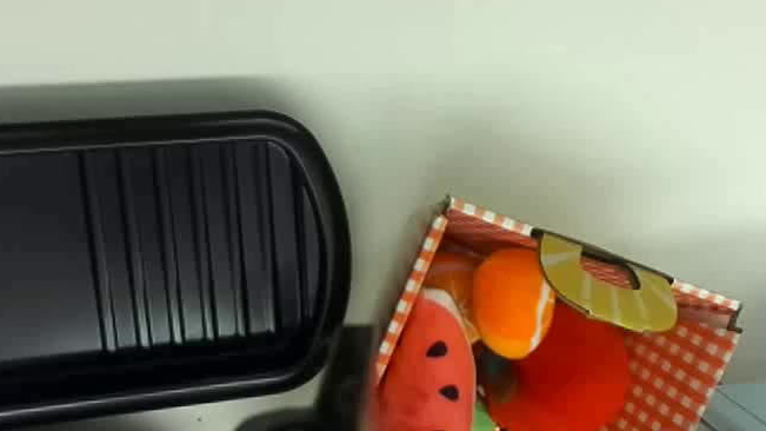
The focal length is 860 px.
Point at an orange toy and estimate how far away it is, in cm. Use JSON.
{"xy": [511, 291], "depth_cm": 42.5}
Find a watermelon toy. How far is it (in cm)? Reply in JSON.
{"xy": [427, 391], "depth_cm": 40.6}
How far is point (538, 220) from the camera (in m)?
0.516
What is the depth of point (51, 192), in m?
0.444
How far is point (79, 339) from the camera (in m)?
0.466
